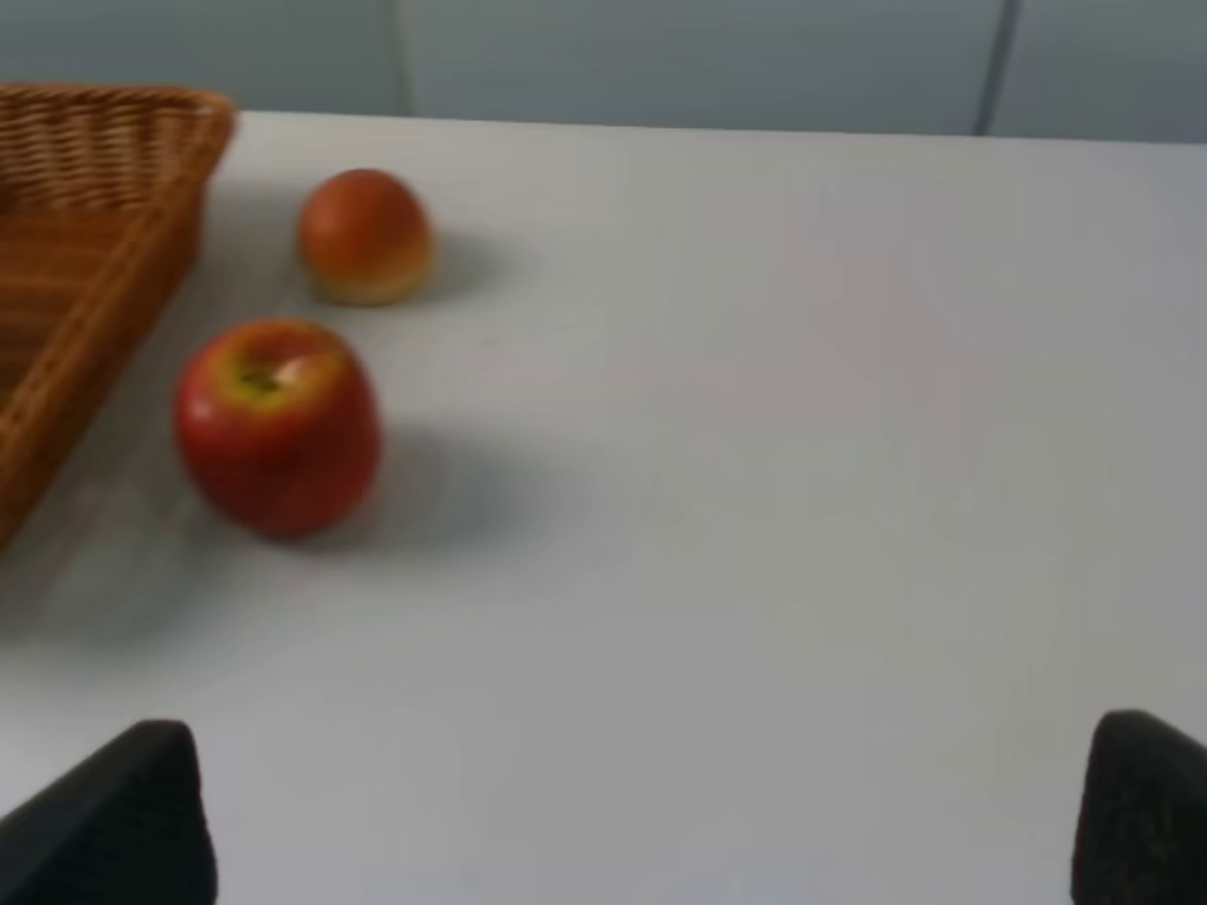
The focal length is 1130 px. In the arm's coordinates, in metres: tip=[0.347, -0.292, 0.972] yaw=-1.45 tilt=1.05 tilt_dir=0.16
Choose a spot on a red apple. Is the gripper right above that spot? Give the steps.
Red apple: at (281, 427)
Where the gripper would land: below the image
Offset right in the image ≈ -0.137 m
Offset up in the image ≈ 0.221 m
Image right, in the arm's axes = (cos(yaw), sin(yaw)) = (cos(-1.45), sin(-1.45)) = (0.121, -0.993)
Image up, in the arm's axes = (-sin(yaw), cos(yaw)) = (0.993, 0.121)
Move = offset right * image right + offset up * image up = -0.137 * (0.121, -0.993) + 0.221 * (0.993, 0.121) = (0.203, 0.163) m
New position = tip + move = (0.347, -0.292) + (0.203, 0.163) = (0.550, -0.129) m
Length of the move = sqrt(0.203^2 + 0.163^2) = 0.260 m
Lined up (within 0.02 m)? 0.260 >= 0.02, so no
